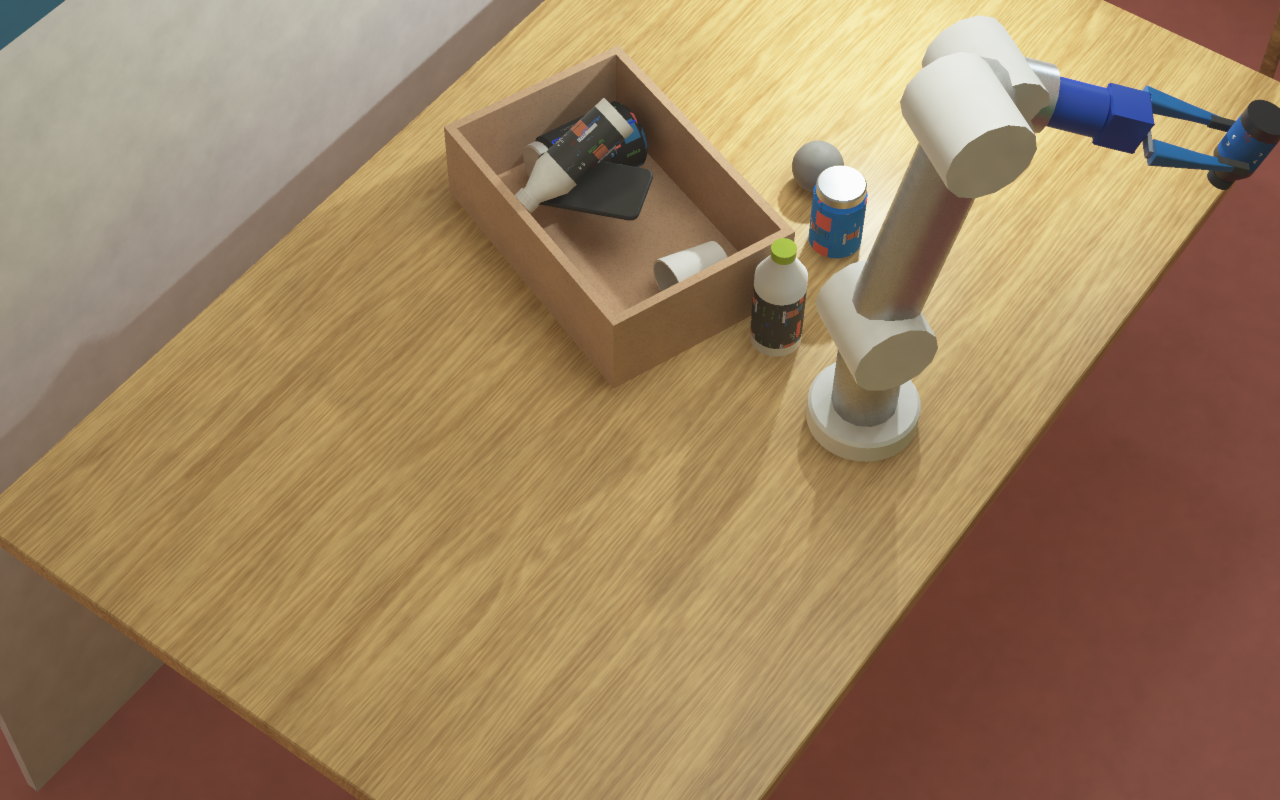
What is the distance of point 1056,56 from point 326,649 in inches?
51.16

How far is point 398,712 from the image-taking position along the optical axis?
7.531 ft

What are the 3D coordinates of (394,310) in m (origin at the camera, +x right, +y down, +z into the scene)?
(-0.301, -0.110, 2.628)

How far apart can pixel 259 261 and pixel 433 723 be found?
0.695m

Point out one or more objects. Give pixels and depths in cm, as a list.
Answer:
- ball (814, 162): 270.1 cm

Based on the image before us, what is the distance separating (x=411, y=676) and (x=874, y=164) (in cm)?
94.0

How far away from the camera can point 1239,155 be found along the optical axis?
2.366m

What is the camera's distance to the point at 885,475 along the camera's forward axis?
2.487 meters

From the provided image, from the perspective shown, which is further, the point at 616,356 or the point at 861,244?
the point at 861,244

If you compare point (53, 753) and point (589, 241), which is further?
point (53, 753)

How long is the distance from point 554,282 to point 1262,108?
835 millimetres

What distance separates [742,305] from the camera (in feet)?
8.528

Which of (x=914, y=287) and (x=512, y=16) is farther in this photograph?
(x=512, y=16)

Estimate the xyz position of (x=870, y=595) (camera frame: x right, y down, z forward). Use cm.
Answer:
(25.7, 21.8, 238.9)

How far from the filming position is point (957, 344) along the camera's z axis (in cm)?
260.5

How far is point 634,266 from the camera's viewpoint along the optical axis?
2670mm

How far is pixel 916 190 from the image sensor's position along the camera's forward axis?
2213mm

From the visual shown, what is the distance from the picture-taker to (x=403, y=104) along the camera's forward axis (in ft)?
10.061
